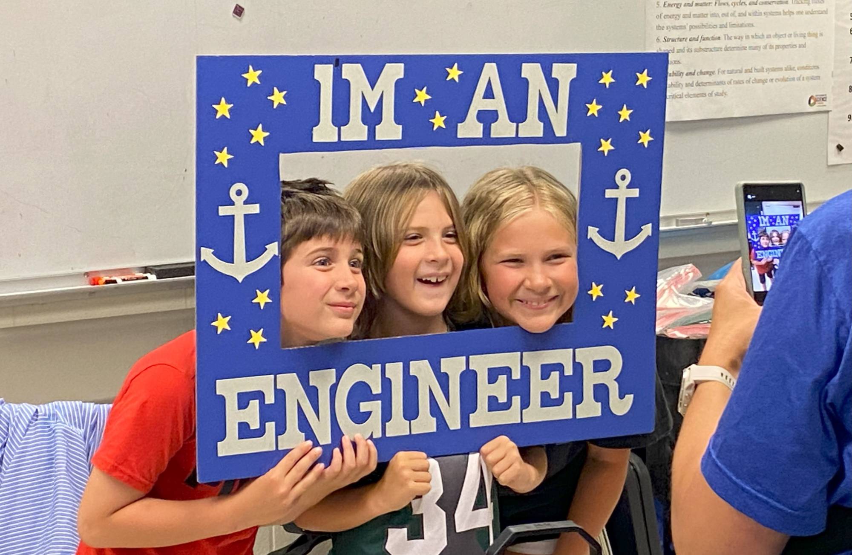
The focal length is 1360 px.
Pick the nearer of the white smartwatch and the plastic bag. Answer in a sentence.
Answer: Measured from the camera, the closer of the white smartwatch and the plastic bag is the white smartwatch.
